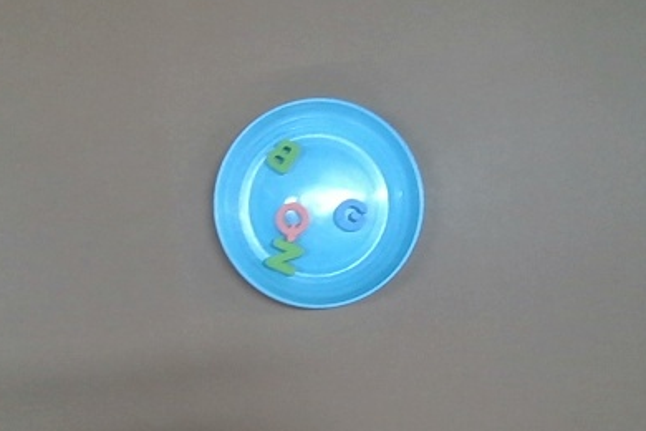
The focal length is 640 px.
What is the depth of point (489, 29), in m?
0.621
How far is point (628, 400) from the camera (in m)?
0.634
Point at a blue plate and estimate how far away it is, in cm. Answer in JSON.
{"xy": [318, 196], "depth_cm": 62.6}
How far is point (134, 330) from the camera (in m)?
0.640
